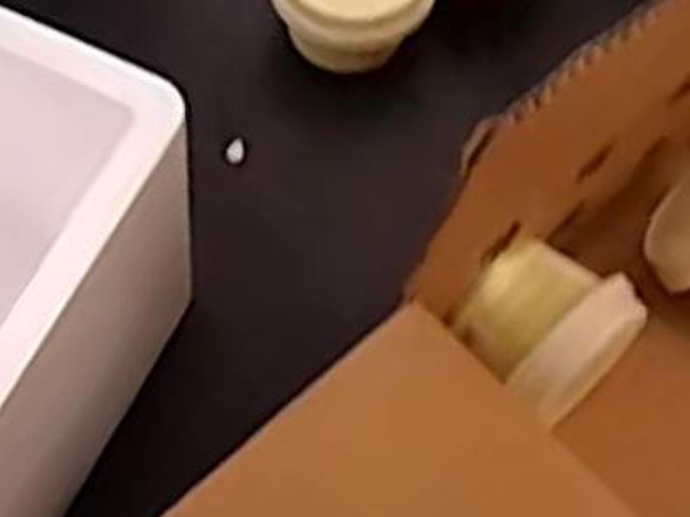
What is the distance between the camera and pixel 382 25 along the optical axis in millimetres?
717

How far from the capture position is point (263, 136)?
2.387 ft

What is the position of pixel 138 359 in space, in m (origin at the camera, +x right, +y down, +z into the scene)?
(-0.096, 0.047, 0.624)

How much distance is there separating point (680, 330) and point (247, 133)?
23.9 centimetres

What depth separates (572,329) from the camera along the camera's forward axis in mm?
589

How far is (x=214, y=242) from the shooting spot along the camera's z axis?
70.5 centimetres

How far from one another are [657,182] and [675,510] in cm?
16.4

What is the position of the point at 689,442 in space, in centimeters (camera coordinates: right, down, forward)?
(16.0, 8.6, 67.2)

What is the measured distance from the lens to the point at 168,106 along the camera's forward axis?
51.9cm

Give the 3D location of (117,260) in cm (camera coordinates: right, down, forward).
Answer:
(-8.7, 0.1, 51.4)

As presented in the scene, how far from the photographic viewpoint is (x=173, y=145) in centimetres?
53.4

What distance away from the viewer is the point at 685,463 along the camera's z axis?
667 mm

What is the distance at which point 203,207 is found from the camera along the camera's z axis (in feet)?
2.34

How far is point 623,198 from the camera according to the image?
70.0 cm
